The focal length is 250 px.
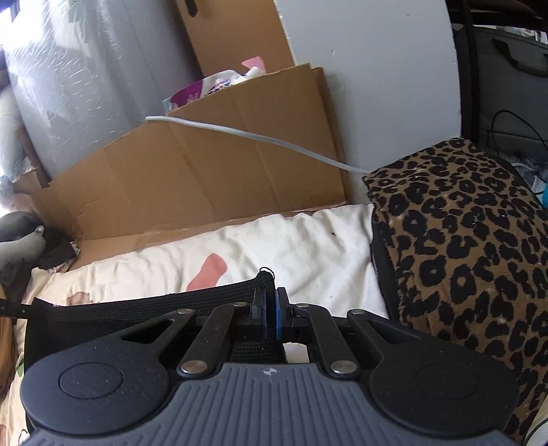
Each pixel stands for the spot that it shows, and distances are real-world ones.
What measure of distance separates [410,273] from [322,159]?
0.204 meters

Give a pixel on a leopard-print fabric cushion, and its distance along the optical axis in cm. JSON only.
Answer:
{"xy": [462, 240], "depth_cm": 15.4}

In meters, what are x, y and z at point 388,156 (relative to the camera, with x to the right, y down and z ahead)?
(0.168, -0.110, 0.327)

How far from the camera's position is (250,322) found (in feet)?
0.304

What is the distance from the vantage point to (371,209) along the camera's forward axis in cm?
33.5

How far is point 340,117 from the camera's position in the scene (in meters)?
0.309

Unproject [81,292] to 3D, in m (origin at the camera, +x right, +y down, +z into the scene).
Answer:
(-0.372, 0.115, 0.393)

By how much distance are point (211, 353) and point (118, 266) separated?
44.9 centimetres

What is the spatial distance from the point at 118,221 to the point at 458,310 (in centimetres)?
64.2

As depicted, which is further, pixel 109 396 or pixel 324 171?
pixel 324 171

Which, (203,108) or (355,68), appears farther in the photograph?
(203,108)

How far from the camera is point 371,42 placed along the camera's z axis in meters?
0.242

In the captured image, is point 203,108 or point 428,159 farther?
point 203,108

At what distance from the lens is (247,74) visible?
13.17 inches

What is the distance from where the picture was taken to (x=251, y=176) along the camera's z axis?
383 mm

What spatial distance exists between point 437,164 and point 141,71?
0.576 metres

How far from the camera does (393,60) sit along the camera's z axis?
0.819 ft

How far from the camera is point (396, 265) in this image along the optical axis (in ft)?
0.614
